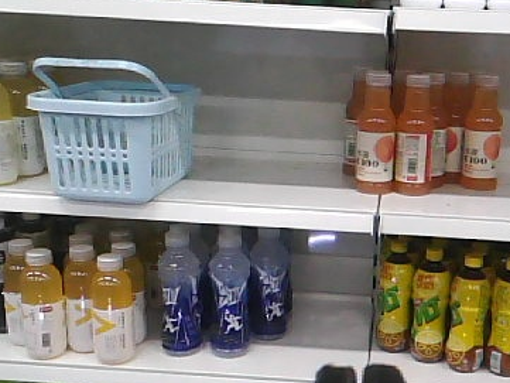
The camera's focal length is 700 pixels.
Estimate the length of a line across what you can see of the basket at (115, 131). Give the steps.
Physical size ≈ 24.2 cm
Opposite edges: (41, 126), (190, 136)
Size in the image = sqrt((190 - 41)^2 + (136 - 126)^2) = 149 px
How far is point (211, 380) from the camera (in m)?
1.173
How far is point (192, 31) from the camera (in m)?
1.341
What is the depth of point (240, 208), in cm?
107.3
